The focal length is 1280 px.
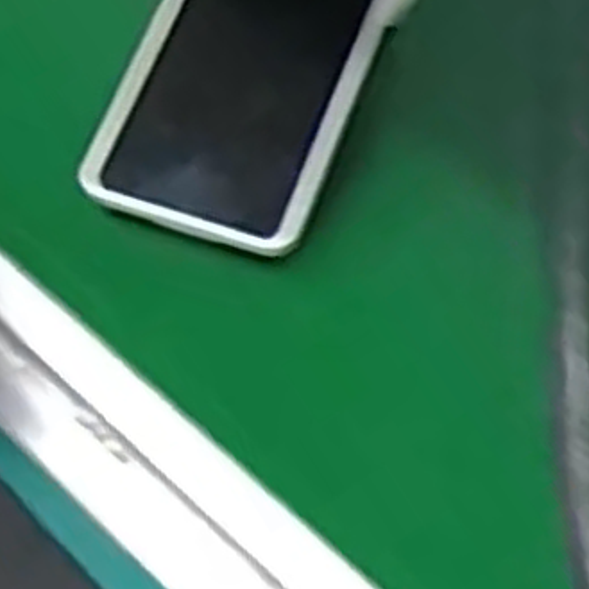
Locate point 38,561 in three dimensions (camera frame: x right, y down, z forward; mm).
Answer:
(-74, 77, 385)

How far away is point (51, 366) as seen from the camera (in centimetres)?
44.1

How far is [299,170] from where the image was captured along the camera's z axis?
0.459 meters

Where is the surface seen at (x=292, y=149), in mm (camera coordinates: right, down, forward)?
(-1, -52, 459)

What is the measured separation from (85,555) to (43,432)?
0.210 ft

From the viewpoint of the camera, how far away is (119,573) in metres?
0.385

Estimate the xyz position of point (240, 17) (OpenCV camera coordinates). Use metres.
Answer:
(-0.021, -0.108, 0.491)

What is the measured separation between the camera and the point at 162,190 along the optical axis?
464mm

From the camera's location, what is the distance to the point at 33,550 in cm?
38.6

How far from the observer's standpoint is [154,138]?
0.479 m

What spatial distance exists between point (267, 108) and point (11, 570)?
182 millimetres

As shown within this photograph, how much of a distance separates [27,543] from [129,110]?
0.565ft

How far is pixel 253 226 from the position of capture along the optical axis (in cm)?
45.7

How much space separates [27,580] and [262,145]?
170 mm

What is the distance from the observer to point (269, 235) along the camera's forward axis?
0.455 metres

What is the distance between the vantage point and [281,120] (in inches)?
18.18

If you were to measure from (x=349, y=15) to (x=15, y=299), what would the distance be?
16.1 cm
